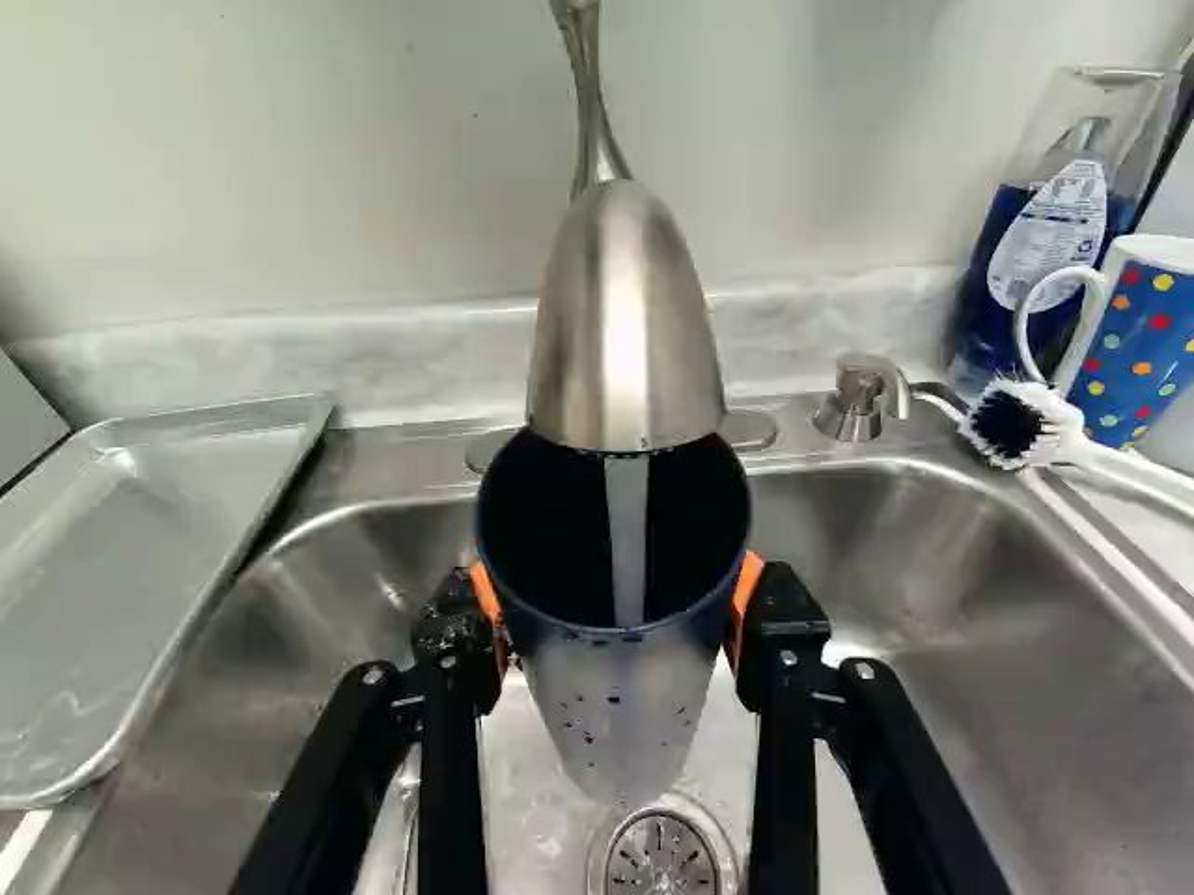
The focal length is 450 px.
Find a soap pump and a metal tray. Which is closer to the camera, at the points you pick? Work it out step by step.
Soap pump: at (859, 396), depth ~ 35.6 cm
Metal tray: at (142, 560), depth ~ 30.8 cm
Compare the depths: 30.8 < 35.6
Answer: metal tray
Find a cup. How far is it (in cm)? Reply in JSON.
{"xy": [616, 711], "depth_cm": 12.2}
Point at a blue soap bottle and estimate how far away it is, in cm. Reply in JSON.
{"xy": [1047, 234], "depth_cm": 32.5}
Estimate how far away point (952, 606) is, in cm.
37.0
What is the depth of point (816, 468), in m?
0.36
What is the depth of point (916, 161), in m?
0.36
